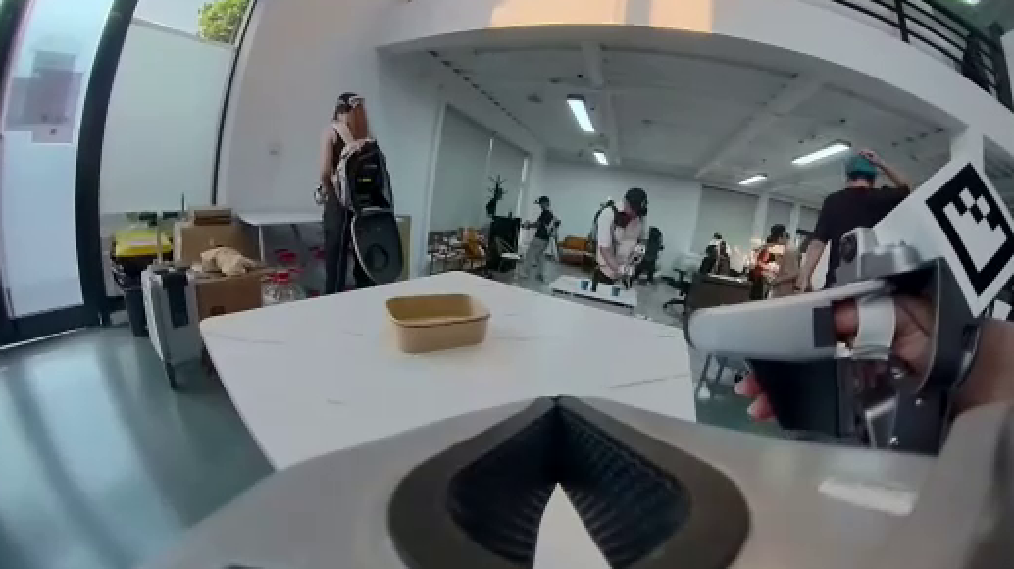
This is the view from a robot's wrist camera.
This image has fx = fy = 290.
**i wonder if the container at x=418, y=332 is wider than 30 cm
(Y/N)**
N

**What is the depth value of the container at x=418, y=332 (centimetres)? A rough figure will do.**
about 40 cm

